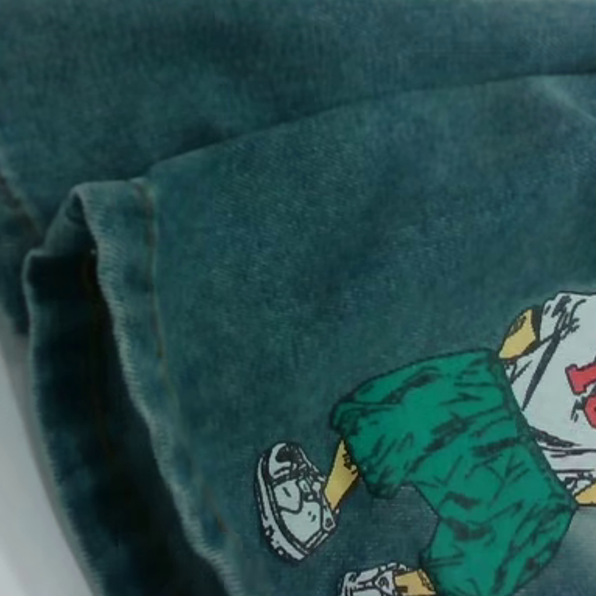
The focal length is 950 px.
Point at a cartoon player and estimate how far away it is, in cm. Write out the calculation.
Pixel: (509, 438)
Edge pixels: (436, 358), (561, 540)
Apparent size = √((561 − 436)² + (540 − 358)²) = 221 px
True size ≈ 5.4 cm
Distance = focal length × true size / apparent size = 950 × 5.4 / 221 = 23.2 cm
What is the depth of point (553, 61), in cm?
26.9
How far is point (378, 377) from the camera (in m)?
0.225
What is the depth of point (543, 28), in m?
0.265
